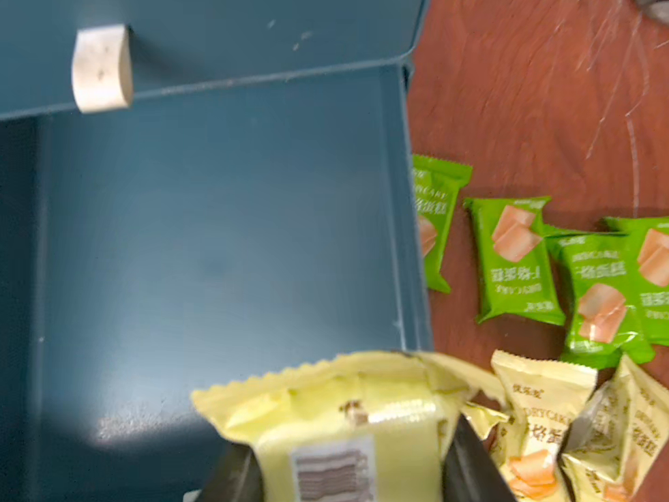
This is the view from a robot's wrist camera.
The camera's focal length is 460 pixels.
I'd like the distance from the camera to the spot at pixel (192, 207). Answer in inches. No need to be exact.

9

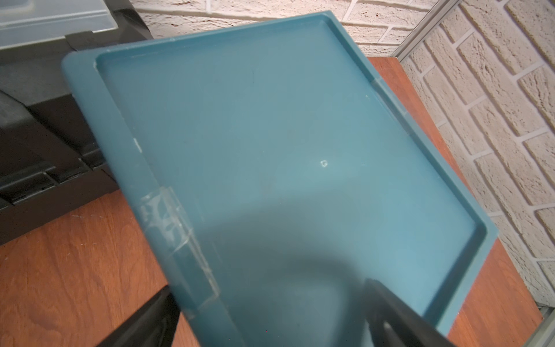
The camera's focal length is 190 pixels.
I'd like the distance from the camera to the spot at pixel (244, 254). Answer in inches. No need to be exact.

4

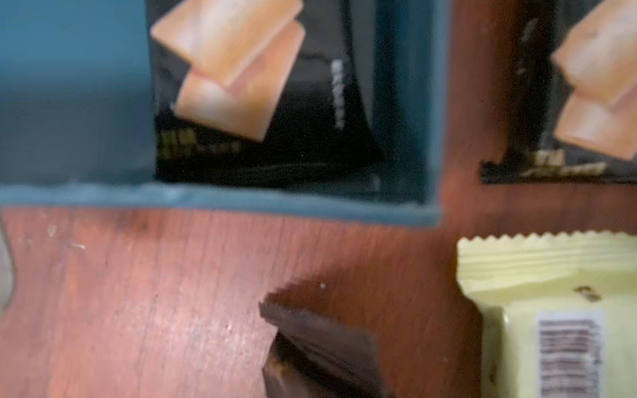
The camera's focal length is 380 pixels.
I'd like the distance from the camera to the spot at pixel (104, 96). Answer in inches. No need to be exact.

4

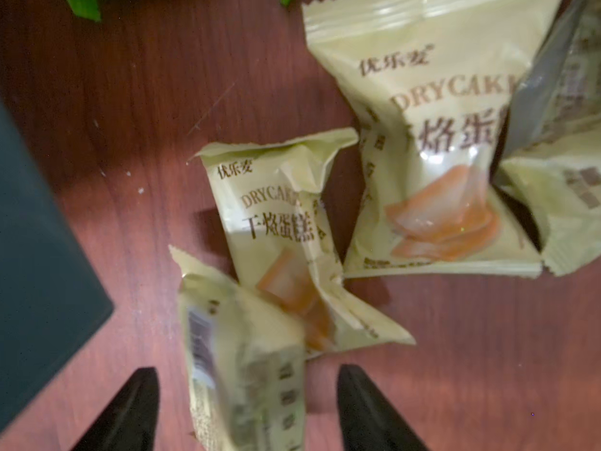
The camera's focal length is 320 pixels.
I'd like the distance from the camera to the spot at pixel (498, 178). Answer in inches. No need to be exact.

4

